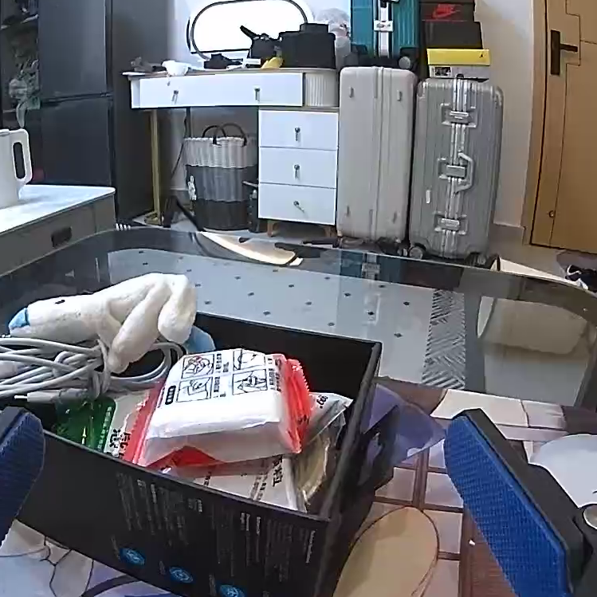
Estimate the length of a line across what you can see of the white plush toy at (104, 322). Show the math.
Physical span ≈ 3.7 cm
Endpoints: (97, 291), (117, 373)
Apparent span = √((117 - 97)² + (373 - 291)²) = 84 px
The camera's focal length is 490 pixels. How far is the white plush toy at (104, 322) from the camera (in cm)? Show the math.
Depth = focal length · physical span / apparent span = 490 · 3.7 / 84 = 21.6 cm
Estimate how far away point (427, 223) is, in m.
1.830
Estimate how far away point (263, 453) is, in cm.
16.2
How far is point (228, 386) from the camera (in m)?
0.174
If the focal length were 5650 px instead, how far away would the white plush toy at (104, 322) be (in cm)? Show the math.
Depth = focal length · physical span / apparent span = 5650 · 3.7 / 84 = 248.9 cm
